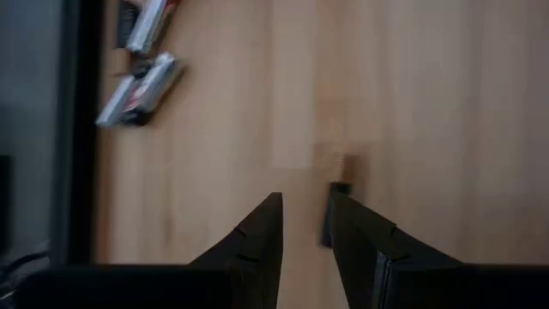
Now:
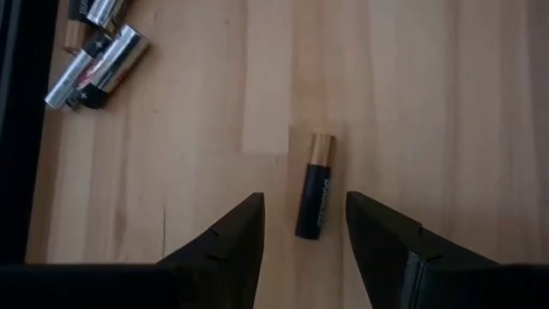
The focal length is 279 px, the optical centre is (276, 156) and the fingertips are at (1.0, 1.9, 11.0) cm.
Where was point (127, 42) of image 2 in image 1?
[166, 69]
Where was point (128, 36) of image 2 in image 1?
[167, 63]
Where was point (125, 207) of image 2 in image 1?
[172, 212]
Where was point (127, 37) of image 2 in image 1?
[166, 64]
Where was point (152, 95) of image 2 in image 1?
[190, 113]
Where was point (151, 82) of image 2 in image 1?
[188, 101]
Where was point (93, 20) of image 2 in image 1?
[136, 48]
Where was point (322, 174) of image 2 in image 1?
[342, 191]
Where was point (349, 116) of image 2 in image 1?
[367, 133]
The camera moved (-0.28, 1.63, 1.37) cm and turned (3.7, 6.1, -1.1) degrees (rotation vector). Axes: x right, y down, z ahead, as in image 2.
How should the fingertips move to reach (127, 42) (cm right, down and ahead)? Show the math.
In image 1: (166, 69)
Lens distortion: small
Without the rotation = (166, 69) rotated by (-3.7, -6.1, 1.1) degrees = (134, 82)
Shift in y = 82 - 42 = 40 px
Pixels from centre = 82 - 156 = -74 px
Depth = (focal length × move down - pixels from centre × move ahead) / shift = (279 × 1.63 - (-74) × 1.37) / 40 = (454.77 - (-101.38)) / 40 = 556.15 / 40 = 13.9 cm
Right of the camera = (x - centre x) × depth / focal length = (127 - 276) × 13.9 / 279 = -7.4 cm
Down from the camera = (y - centre y) × depth / focal length = (42 - 156) × 13.9 / 279 = -5.7 cm
From the fingertips = (right, down, depth) - fingertips = (-7.4, -5.7, 13.9) - (1.0, 1.9, 11.0) = (-8.4, -7.6, 2.9) cm
If I closed now, would that point be between the fingertips? no
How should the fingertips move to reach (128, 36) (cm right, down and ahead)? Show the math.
In image 1: (167, 63)
Lens distortion: small
Without the rotation = (167, 63) rotated by (-3.7, -6.1, 1.1) degrees = (135, 76)
Shift in y = 76 - 36 = 40 px
Pixels from centre = 76 - 156 = -80 px
Depth = (focal length × move down - pixels from centre × move ahead) / shift = (279 × 1.63 - (-80) × 1.37) / 40 = (454.77 - (-109.6)) / 40 = 564.37 / 40 = 14.1 cm
Right of the camera ≈ -7.6 cm
Down from the camera ≈ -6.2 cm
From the fingertips = (right, down, depth) - fingertips = (-7.6, -6.2, 14.1) - (1.0, 1.9, 11.0) = (-8.6, -8.1, 3.1) cm
If I closed now, would that point be between the fingertips? no
